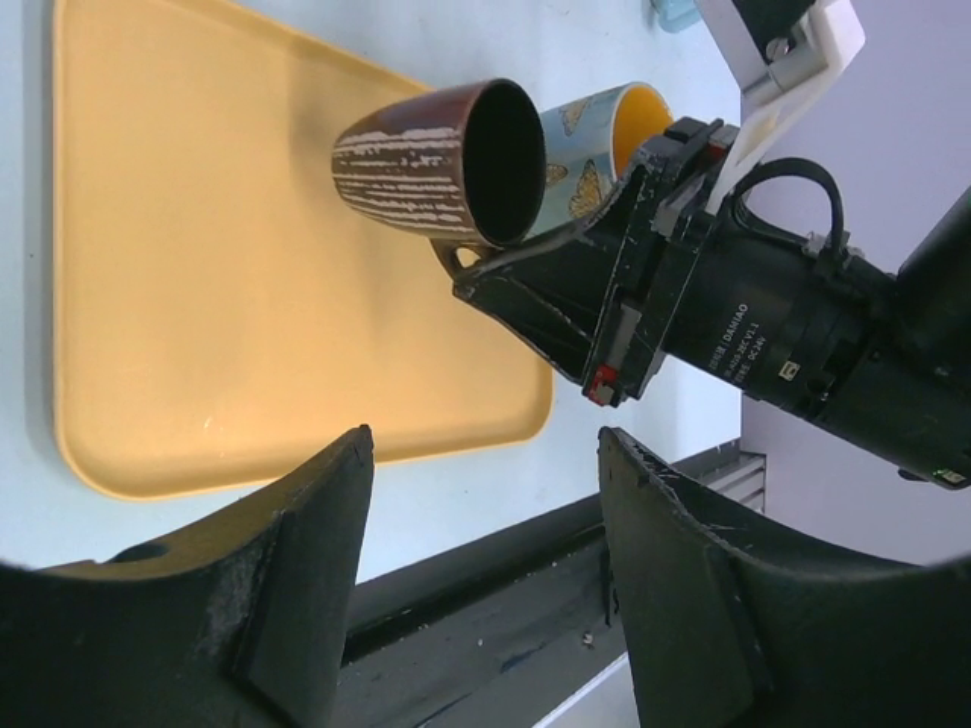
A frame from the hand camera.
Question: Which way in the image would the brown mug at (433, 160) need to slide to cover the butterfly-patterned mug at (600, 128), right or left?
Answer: Right

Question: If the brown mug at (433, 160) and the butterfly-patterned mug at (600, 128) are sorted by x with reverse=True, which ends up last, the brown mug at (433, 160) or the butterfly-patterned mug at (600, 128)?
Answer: The brown mug

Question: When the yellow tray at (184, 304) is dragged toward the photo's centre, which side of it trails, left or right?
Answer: Left

